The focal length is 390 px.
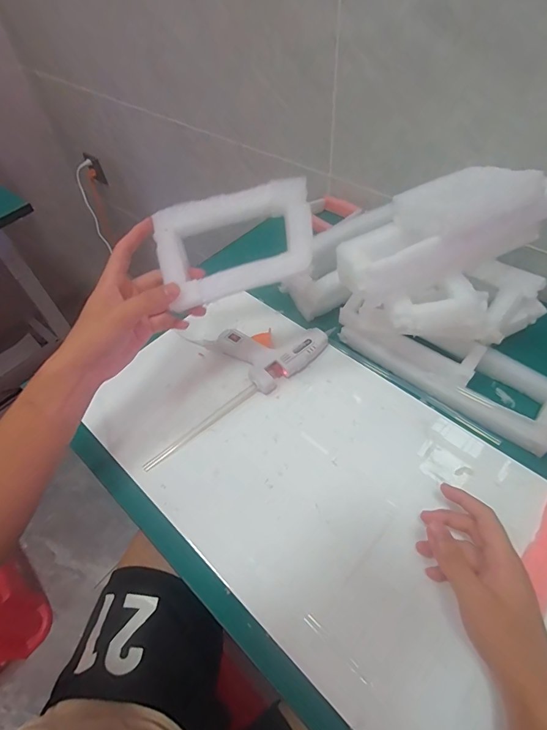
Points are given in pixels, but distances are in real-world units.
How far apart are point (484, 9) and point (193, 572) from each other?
0.730 metres

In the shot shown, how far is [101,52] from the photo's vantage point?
121.7cm

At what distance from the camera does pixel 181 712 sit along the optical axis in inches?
18.78

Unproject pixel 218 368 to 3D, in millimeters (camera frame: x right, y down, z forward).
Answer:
(-74, 5, 523)

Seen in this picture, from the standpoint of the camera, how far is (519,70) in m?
0.457

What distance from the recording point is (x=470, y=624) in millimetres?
297

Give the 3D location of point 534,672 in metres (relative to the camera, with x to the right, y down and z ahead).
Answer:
(0.183, 0.215, 0.272)

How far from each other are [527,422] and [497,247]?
19.9 cm

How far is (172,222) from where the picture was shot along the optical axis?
14.85 inches

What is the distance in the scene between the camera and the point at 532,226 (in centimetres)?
41.1

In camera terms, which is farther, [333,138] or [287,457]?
[333,138]

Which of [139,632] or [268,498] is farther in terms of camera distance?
[139,632]

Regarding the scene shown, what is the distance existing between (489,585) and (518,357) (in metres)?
0.323

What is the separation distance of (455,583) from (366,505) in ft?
0.372

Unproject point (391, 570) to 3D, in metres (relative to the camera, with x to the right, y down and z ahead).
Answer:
(0.112, 0.195, 0.370)

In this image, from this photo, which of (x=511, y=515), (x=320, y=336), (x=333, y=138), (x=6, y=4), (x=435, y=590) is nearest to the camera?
(x=435, y=590)

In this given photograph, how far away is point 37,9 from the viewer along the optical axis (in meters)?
1.061

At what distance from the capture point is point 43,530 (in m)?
1.164

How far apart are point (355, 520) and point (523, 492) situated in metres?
0.183

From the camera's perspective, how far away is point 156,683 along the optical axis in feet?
1.568

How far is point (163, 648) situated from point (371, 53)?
2.808 ft

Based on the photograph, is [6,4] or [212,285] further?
[6,4]

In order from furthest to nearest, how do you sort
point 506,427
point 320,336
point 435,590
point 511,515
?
point 320,336, point 506,427, point 511,515, point 435,590
